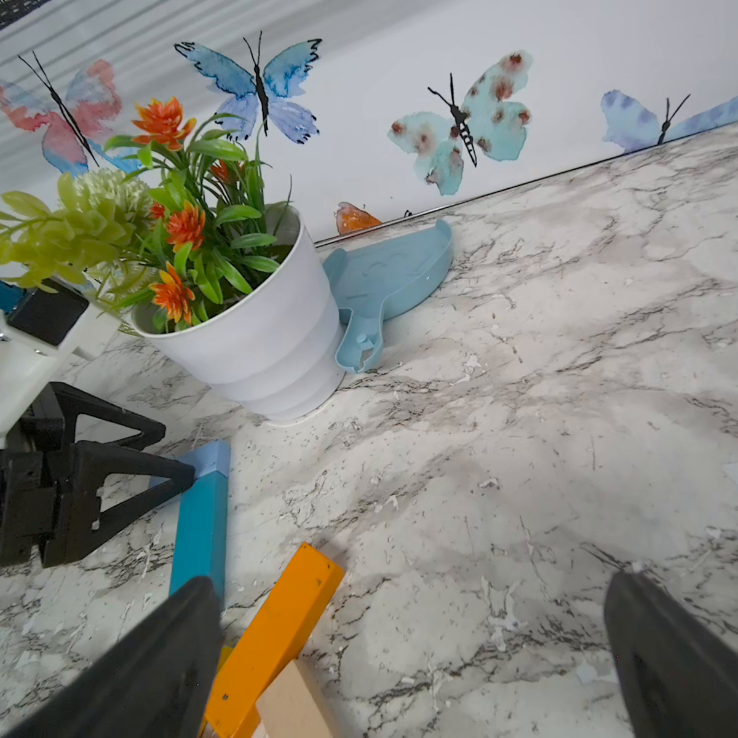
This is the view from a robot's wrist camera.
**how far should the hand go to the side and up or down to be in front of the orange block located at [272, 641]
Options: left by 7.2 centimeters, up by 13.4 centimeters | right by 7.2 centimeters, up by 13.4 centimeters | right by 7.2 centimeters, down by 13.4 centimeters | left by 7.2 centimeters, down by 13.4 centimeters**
left by 7.2 centimeters, down by 13.4 centimeters

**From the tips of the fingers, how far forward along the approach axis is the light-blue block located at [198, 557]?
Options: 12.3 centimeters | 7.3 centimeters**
12.3 centimeters

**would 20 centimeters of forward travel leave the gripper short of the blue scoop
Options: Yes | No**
Yes

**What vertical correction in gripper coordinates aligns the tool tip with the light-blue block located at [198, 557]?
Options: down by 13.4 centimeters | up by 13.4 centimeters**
down by 13.4 centimeters

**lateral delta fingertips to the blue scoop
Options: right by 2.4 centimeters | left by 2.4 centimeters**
left by 2.4 centimeters

